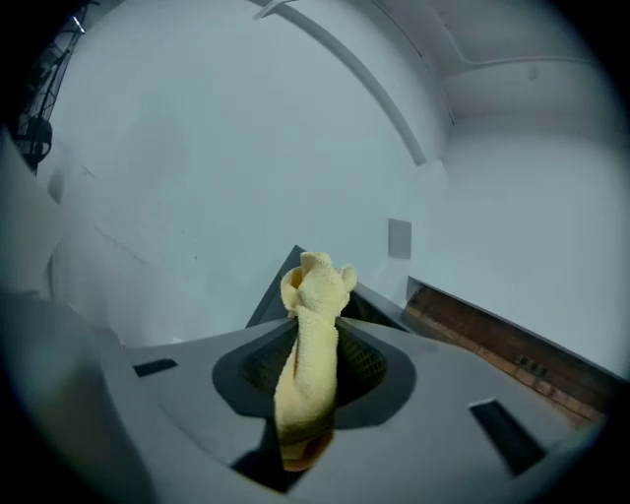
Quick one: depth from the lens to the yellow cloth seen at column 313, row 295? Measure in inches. 4
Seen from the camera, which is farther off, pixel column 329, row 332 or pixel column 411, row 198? pixel column 411, row 198
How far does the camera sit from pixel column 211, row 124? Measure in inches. 14
